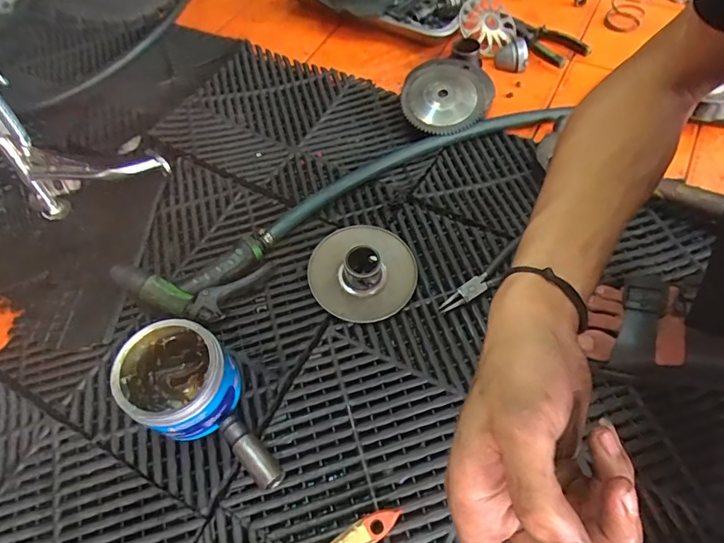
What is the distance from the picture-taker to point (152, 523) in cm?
43.6

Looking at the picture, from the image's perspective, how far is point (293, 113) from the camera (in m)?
0.713

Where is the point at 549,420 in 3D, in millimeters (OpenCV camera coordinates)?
(78, 62, 193)

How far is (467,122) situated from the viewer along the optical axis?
641 mm

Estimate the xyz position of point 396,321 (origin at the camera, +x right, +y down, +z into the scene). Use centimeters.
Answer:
(4.0, 5.7, 53.6)

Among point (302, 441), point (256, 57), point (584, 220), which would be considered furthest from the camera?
point (256, 57)

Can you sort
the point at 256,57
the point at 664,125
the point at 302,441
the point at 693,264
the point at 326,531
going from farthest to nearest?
the point at 256,57 → the point at 693,264 → the point at 302,441 → the point at 326,531 → the point at 664,125

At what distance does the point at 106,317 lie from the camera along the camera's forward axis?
553mm

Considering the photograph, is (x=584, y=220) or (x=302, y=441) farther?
(x=302, y=441)

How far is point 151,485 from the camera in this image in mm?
451

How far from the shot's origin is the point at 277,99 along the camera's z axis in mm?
730

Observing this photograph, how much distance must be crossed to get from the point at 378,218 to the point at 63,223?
1.416ft

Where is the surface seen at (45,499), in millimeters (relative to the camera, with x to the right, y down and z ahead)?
(-309, 223, 453)

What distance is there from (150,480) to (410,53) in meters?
0.702

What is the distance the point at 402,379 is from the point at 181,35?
711 mm

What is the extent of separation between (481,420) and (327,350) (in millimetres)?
315

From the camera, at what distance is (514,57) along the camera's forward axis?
28.02 inches

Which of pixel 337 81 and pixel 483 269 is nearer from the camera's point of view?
pixel 483 269

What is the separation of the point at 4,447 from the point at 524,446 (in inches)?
21.08

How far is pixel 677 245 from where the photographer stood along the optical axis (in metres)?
0.559

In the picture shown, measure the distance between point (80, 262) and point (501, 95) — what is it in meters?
0.629

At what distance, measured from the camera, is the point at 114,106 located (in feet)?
2.460

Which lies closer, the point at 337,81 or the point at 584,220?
the point at 584,220
